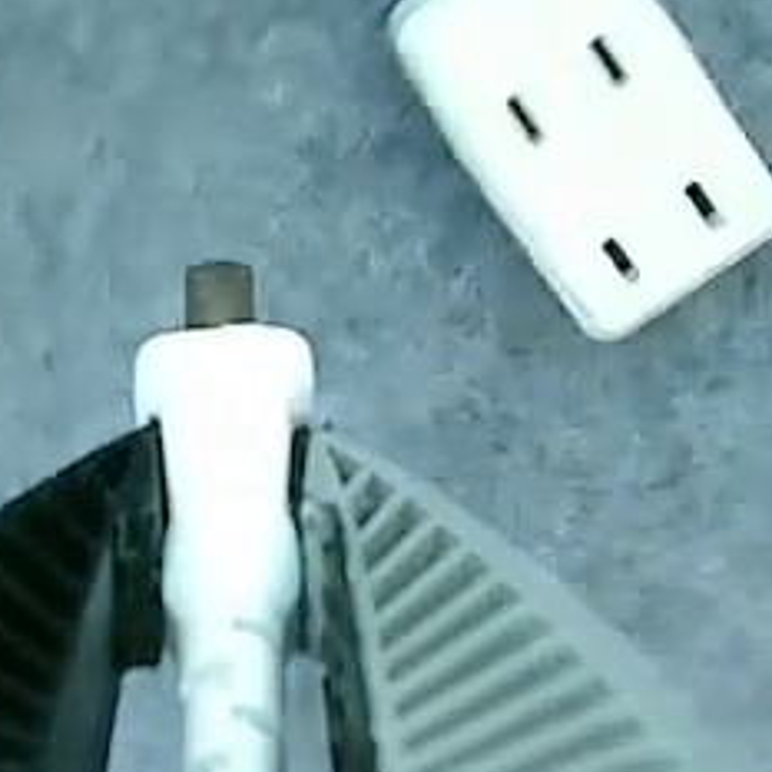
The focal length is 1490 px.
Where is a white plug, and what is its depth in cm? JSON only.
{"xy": [568, 91], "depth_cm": 17.5}
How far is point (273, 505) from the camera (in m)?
0.125
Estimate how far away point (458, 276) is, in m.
0.206
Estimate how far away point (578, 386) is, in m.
0.211
